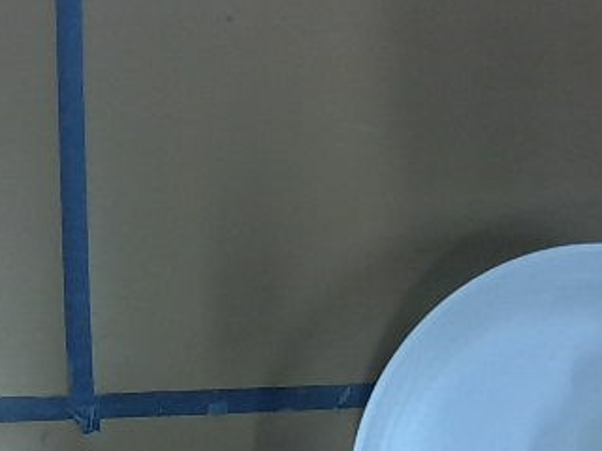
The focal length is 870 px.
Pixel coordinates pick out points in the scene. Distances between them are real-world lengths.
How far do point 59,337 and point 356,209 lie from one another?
13.0cm

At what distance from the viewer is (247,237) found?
0.350 meters

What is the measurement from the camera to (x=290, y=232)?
353 mm

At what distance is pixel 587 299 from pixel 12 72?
0.249 meters

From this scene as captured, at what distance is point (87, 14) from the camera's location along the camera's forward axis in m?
0.342

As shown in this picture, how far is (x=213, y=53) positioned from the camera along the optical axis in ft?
1.148

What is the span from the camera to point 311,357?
353mm

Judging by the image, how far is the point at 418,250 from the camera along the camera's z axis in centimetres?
36.2

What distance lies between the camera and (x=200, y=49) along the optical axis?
13.74 inches

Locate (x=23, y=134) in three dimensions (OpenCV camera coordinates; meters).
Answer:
(-0.108, -0.035, 0.336)

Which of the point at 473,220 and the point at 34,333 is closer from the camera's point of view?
the point at 34,333

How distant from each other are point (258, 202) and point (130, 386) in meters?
0.090

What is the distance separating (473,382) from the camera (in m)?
0.361

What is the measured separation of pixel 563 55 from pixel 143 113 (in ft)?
0.574

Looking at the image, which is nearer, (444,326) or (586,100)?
(444,326)

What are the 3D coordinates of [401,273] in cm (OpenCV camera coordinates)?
(4.1, 2.0, 36.1)

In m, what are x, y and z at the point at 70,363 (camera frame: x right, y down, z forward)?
(-0.091, 0.054, 0.336)

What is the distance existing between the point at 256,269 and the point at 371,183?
59 millimetres

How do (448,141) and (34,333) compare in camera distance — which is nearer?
(34,333)

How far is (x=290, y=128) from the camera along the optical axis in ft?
1.163

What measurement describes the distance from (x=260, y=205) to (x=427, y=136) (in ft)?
0.246
